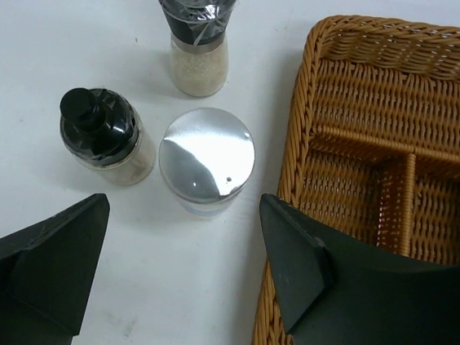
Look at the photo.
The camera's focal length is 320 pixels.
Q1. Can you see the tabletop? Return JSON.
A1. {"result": true}

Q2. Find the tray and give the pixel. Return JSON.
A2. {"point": [301, 121]}

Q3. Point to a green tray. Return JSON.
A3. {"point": null}

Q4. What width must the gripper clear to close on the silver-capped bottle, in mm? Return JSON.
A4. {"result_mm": 57}

